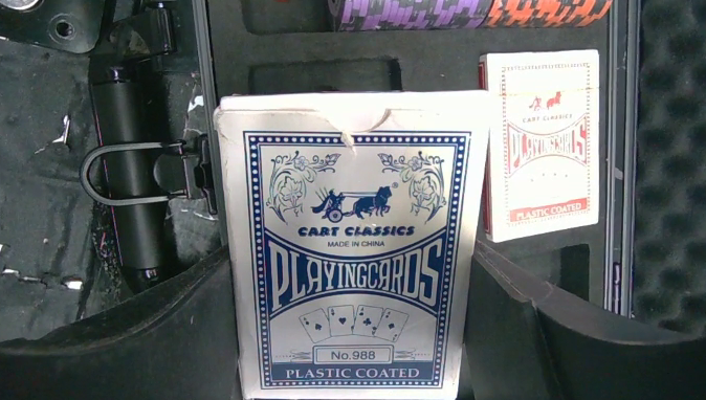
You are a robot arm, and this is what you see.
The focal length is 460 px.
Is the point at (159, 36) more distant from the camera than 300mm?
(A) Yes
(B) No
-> B
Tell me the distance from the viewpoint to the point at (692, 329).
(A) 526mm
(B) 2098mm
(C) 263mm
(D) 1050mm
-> C
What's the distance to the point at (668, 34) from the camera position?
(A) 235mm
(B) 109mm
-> A
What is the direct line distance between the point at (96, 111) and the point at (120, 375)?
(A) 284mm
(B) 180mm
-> B
